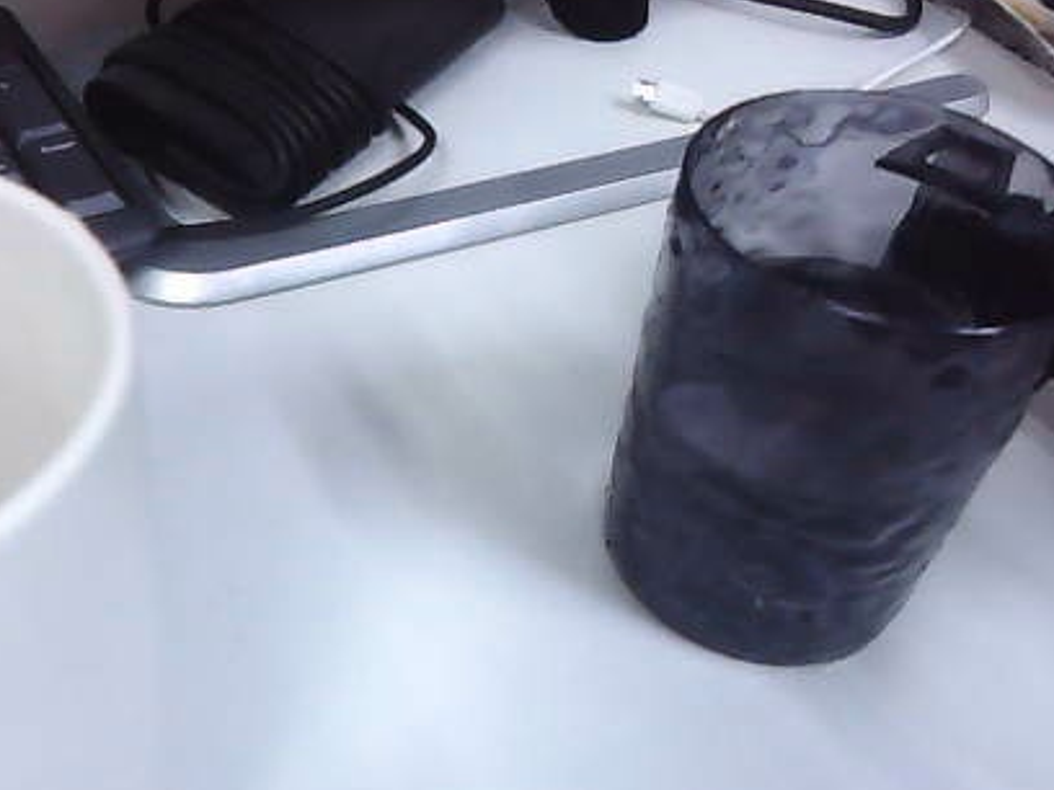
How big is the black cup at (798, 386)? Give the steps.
Actual span ≈ 11.6 cm
Edges: (669, 626), (946, 112)
Apparent span = √((946 - 669)² + (626 - 112)²) = 584 px
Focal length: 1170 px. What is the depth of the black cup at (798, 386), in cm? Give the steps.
Depth = focal length × actual span / apparent span = 1170 × 11.6 / 584 = 23.2 cm
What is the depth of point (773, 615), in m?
0.24
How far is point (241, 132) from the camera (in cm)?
33.5
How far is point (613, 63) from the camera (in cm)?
43.3
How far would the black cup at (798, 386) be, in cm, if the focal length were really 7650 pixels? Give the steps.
Depth = focal length × actual span / apparent span = 7650 × 11.6 / 584 = 152.0 cm
